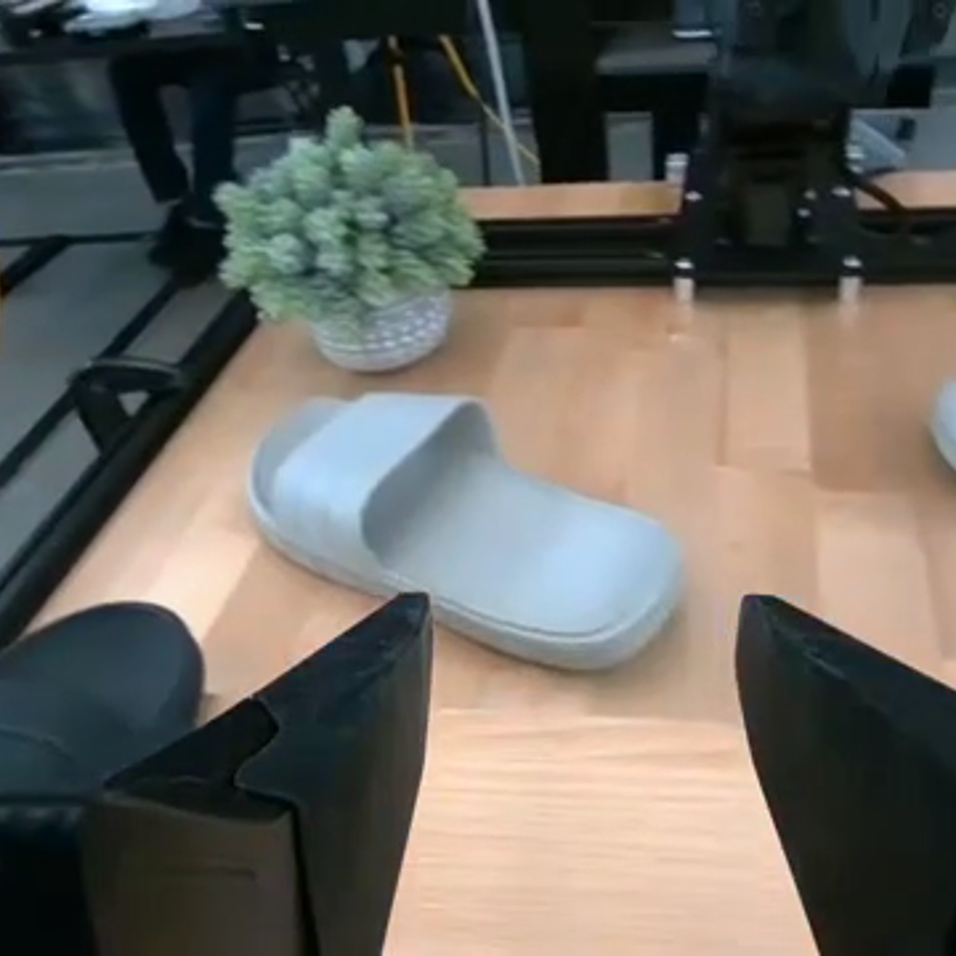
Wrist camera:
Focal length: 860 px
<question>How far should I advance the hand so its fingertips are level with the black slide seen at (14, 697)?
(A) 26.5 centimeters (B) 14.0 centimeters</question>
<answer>B</answer>
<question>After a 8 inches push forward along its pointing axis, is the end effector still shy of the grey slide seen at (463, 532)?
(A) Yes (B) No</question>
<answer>A</answer>
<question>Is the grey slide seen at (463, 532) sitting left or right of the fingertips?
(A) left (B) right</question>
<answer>A</answer>
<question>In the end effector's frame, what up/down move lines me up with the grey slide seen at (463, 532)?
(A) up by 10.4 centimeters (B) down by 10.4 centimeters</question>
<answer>B</answer>
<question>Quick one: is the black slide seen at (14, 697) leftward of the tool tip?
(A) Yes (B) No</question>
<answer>A</answer>
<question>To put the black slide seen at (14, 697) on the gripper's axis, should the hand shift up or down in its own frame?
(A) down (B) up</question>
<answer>A</answer>
